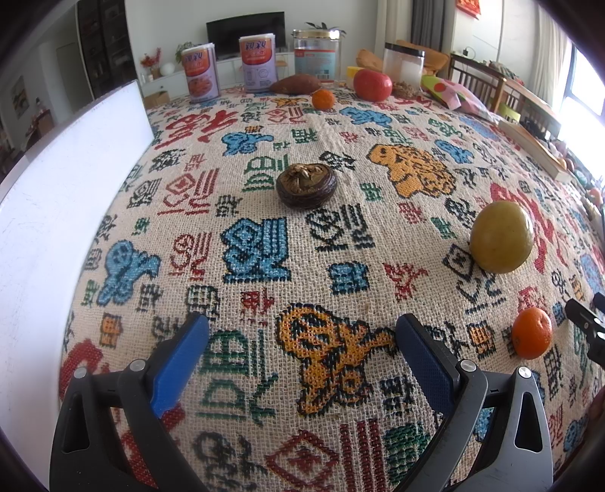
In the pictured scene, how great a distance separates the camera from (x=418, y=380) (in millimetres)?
78

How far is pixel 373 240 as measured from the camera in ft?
0.469

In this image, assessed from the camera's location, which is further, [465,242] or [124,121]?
[124,121]

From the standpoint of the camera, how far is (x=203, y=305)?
11.9 centimetres

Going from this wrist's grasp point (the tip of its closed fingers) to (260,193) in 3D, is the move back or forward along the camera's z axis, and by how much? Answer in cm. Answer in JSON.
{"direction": "forward", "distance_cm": 4.2}

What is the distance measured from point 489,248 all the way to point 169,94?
10.086 ft

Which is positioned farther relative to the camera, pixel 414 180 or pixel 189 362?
pixel 414 180

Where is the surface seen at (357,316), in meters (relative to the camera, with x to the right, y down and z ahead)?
(0.030, 0.034, 0.114)

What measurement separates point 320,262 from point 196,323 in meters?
0.076

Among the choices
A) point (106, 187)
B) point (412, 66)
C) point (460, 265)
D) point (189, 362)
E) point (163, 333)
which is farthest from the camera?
point (412, 66)

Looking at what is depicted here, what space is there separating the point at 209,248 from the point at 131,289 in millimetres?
63

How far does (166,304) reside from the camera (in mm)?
119

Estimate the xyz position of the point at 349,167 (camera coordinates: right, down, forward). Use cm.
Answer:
(4.5, -7.4, 19.3)

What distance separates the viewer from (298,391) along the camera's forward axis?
9.3 centimetres

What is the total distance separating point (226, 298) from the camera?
0.122 m

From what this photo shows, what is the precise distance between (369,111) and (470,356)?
327 mm

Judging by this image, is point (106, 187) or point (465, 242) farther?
point (106, 187)

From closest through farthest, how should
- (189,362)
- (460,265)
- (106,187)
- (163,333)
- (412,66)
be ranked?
(189,362) → (163,333) → (460,265) → (106,187) → (412,66)

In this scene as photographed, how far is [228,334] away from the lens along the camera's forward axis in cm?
11.0

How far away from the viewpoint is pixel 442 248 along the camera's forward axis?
138 mm

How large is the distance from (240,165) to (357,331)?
169 mm

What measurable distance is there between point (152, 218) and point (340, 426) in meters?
0.191

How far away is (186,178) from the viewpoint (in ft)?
0.635

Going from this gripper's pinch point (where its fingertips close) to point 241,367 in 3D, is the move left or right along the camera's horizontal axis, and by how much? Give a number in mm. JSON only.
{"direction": "left", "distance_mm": 28}

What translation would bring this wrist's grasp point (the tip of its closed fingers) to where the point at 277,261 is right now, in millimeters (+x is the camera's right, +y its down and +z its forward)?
(-13, -28, 6)

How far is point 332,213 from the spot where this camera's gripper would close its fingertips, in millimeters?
70

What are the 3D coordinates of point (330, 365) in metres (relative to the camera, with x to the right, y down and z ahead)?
(0.015, 0.054, 0.100)
